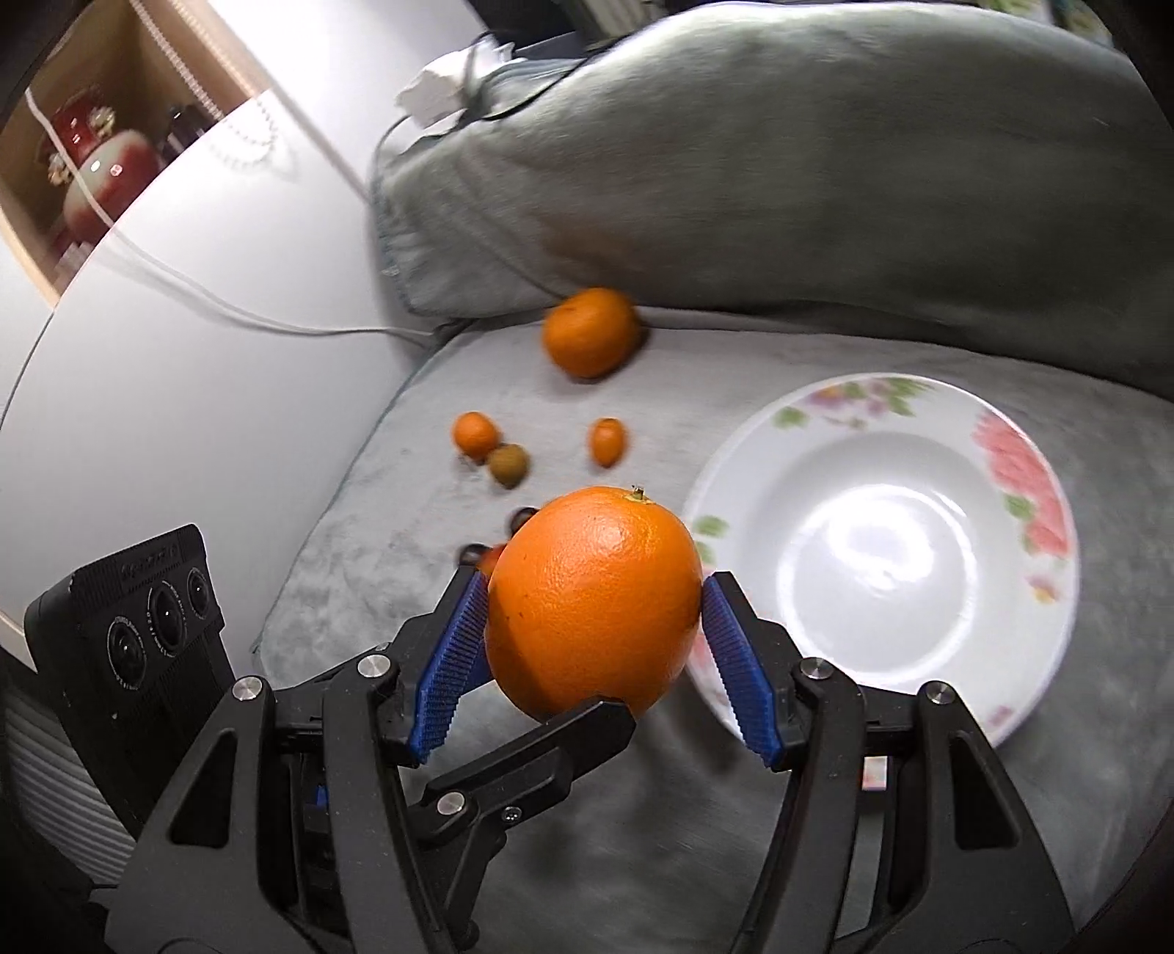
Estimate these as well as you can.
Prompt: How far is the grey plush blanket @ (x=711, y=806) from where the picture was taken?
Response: 14.3cm

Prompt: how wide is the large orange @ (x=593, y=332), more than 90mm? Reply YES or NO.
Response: NO

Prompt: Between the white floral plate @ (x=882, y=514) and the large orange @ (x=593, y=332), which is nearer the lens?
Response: The white floral plate

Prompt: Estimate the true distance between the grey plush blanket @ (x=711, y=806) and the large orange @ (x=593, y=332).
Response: 28.2cm

